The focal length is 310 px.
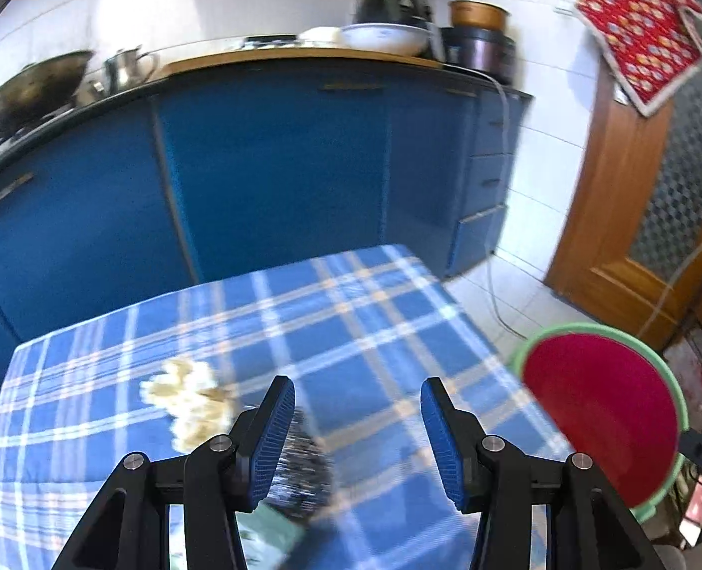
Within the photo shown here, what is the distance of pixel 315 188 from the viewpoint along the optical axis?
598 mm

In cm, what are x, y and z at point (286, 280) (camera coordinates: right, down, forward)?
(-6.8, -0.5, 31.9)

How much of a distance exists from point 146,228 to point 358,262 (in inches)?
13.95

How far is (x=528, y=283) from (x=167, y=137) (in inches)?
54.56

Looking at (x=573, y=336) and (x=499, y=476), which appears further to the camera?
(x=573, y=336)

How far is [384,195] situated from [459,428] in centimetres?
70.6

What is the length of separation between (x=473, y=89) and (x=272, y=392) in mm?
960

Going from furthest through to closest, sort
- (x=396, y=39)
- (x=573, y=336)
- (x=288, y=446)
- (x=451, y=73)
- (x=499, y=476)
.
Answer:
(x=451, y=73), (x=396, y=39), (x=573, y=336), (x=288, y=446), (x=499, y=476)

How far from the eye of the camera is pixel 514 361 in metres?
0.263

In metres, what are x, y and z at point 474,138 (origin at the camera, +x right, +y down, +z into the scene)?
(0.387, -0.473, 0.852)

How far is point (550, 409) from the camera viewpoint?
36.4cm

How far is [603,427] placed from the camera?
298 millimetres

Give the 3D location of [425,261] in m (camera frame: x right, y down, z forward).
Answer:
(0.253, -0.081, 1.029)

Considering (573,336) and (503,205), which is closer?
(573,336)

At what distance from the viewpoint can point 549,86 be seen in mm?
825

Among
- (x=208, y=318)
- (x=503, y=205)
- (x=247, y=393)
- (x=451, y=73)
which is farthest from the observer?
(x=503, y=205)

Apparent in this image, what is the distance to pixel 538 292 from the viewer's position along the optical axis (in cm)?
117.1

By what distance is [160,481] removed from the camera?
0.059m

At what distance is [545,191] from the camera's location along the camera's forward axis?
1.063 m

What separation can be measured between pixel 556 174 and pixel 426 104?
72.0 cm

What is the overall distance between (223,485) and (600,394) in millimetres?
460

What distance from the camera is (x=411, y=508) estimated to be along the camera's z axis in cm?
14.6

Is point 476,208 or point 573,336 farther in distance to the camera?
point 476,208
